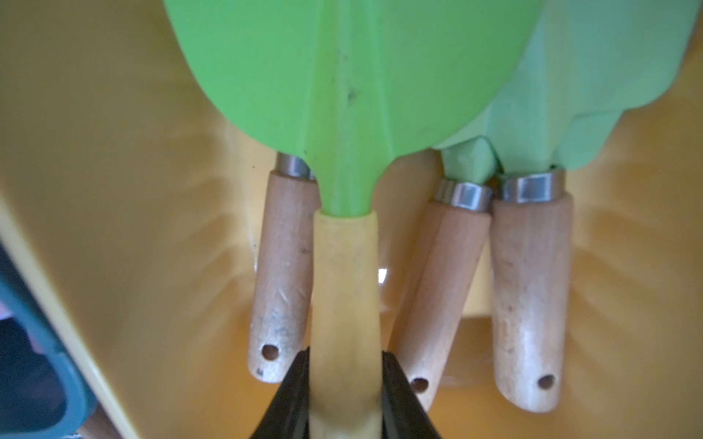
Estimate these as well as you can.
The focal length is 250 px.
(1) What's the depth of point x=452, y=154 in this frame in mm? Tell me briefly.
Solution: About 82 mm from the camera.
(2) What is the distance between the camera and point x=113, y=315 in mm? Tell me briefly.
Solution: Point x=113, y=315 sits about 66 mm away.
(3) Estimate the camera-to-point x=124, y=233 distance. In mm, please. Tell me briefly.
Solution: 67 mm.
